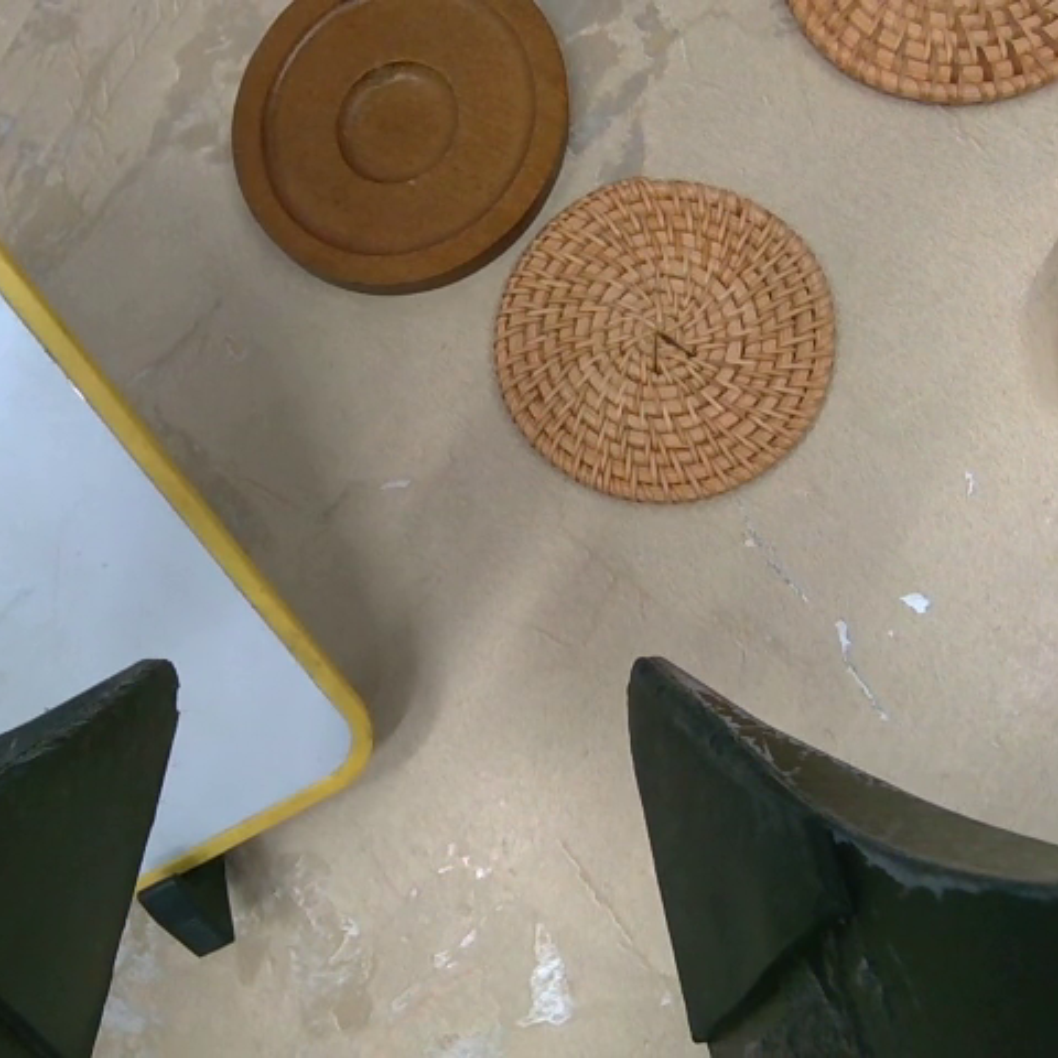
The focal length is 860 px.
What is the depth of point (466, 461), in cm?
27.0
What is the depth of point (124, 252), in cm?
29.9
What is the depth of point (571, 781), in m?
0.259
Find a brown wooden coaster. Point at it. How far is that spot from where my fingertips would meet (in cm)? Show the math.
Where the fingertips would meet: pixel (400, 680), depth ≈ 14.8 cm
Brown wooden coaster: pixel (400, 131), depth ≈ 27.5 cm
Ahead = object depth - fingertip depth = 27.5 - 14.8 = 12.7 cm
Right of the fingertips ≈ -0.7 cm
Down from the fingertips ≈ -15.5 cm
Straight-line distance = √(ahead² + right² + down²) = √(12.7² + (-0.7)² + (-15.5)²) = 20.1 cm
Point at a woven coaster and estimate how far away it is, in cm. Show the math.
Position in the image: (664, 325)
Opposite edges: (497, 340), (832, 340)
Span in the image = 832 - 497 = 335 px
True span ≈ 9.8 cm
Distance = focal length × true span / span in the image = 860 × 9.8 / 335 = 25.2 cm
